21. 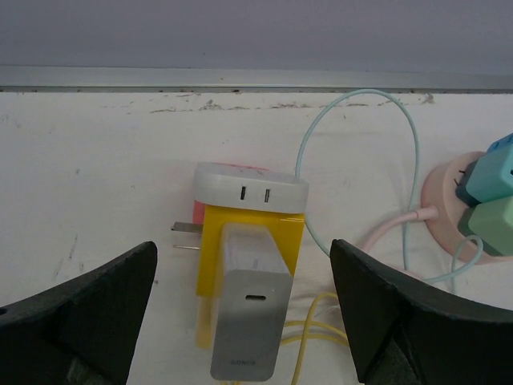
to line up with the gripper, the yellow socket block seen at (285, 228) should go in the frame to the left.
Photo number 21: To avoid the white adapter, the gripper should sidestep right.
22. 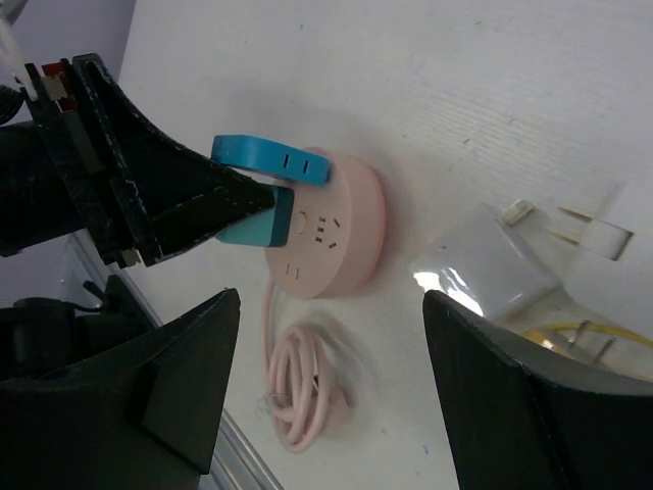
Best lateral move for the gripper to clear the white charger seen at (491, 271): left.
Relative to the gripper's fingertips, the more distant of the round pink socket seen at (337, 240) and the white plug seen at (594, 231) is the white plug.
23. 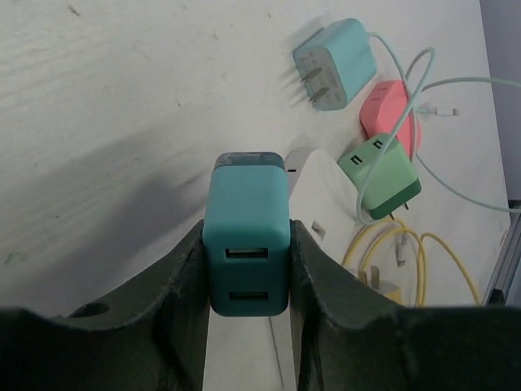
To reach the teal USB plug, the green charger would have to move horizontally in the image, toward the left.
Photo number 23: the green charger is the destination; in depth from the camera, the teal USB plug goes farther
